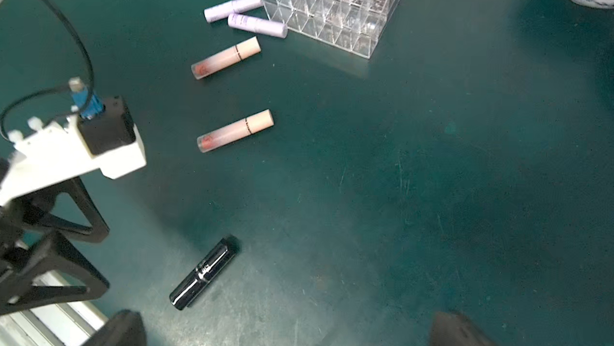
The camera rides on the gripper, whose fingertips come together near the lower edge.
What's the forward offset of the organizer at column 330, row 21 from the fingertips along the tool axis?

Around 36.8 cm

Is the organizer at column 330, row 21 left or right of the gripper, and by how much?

5.9 cm to the right

